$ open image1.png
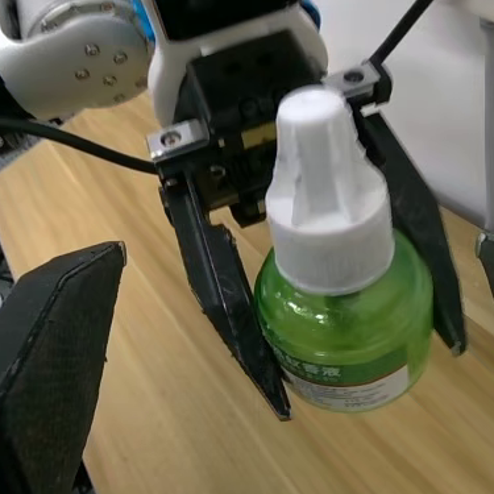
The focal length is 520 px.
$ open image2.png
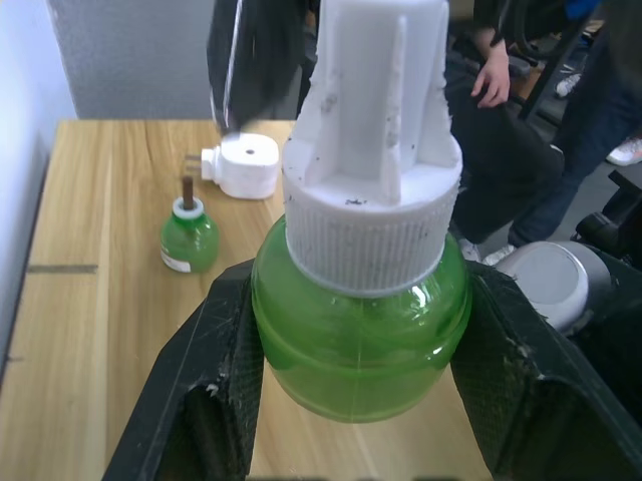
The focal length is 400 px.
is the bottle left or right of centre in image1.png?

right

